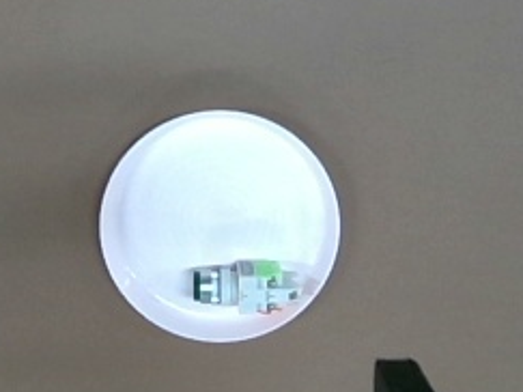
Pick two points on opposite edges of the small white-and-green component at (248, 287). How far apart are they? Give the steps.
True size: about 8.2 cm
Edges: (194, 287), (300, 287)
Size in the image = 300 - 194 = 106 px
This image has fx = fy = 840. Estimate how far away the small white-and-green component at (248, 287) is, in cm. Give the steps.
Distance = focal length * true size / size in the image = 840 * 8.2 / 106 = 65.0 cm
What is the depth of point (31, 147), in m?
0.653
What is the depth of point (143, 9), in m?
0.637
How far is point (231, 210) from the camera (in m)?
0.651
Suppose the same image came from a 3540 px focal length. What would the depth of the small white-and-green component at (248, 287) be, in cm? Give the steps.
Distance = focal length * true size / size in the image = 3540 * 8.2 / 106 = 273.8 cm
